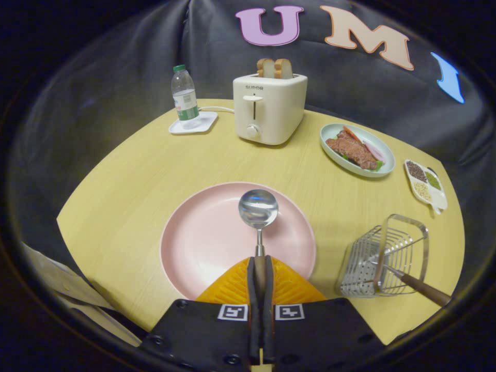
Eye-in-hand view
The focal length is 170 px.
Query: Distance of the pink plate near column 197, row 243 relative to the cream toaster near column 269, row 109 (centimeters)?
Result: 29.7 cm.
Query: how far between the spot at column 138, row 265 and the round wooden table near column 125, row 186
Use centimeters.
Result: 22.7 cm.
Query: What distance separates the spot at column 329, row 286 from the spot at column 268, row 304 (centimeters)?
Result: 16.7 cm.
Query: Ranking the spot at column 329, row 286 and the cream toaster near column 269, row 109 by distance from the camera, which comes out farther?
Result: The cream toaster near column 269, row 109.
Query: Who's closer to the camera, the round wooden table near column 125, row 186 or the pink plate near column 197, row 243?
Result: The pink plate.
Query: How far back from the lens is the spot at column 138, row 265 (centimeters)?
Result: 20.8 cm.
